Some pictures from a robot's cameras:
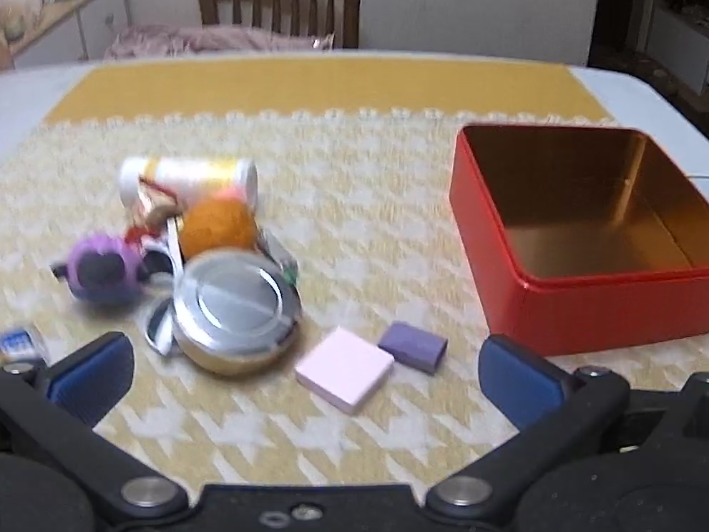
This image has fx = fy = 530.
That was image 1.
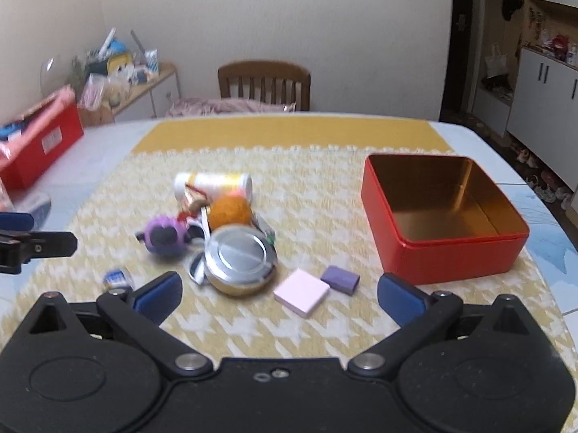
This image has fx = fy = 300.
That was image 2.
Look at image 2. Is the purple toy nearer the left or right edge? left
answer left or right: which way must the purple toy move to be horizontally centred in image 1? right
